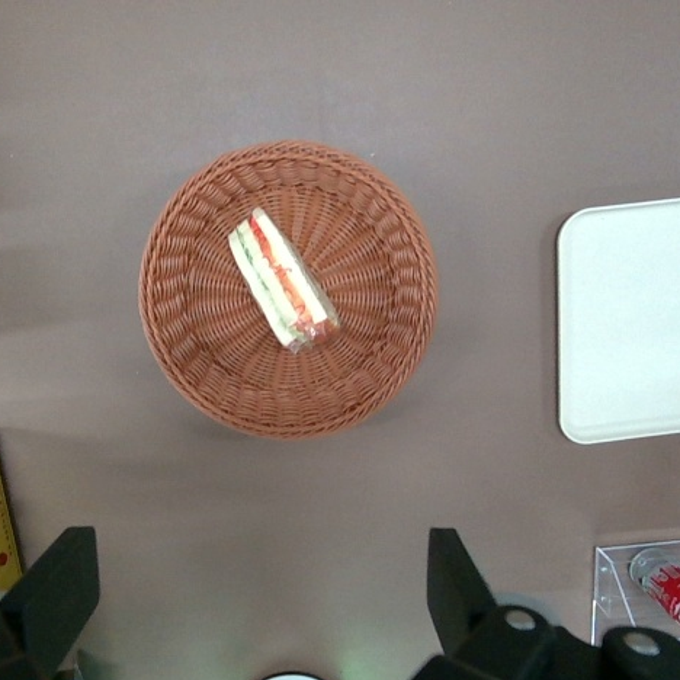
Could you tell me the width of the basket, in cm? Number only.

29.1

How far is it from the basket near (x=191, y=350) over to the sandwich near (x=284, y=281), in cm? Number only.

14.7

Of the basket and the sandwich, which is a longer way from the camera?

basket

